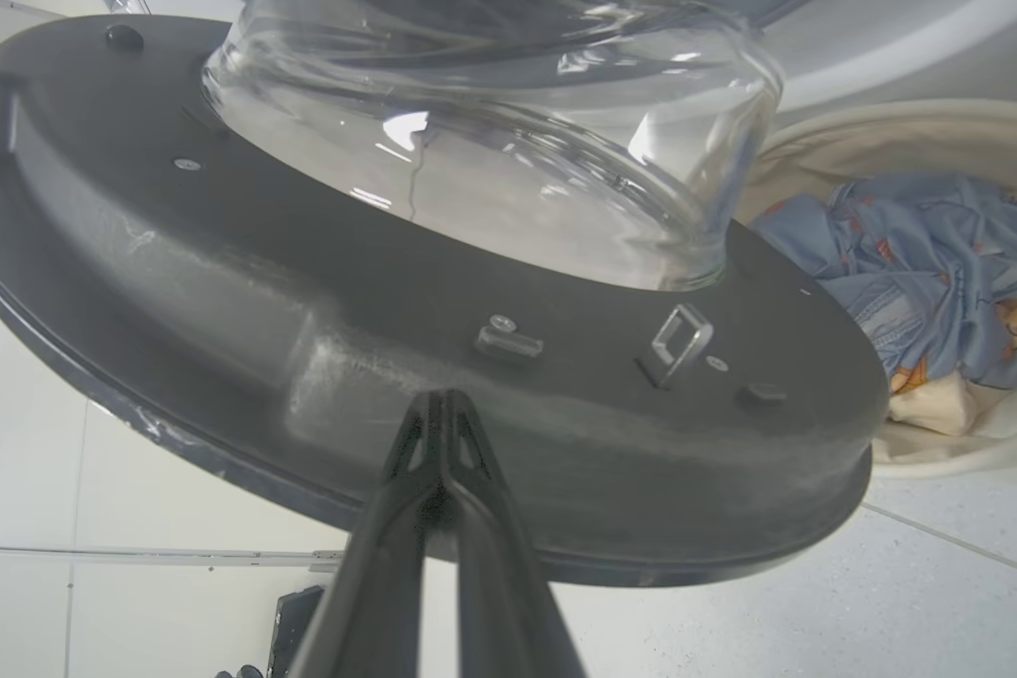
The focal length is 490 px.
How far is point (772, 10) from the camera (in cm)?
29.4
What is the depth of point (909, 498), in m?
0.426
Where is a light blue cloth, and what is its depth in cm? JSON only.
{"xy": [916, 246], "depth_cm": 32.7}
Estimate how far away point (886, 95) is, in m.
0.315
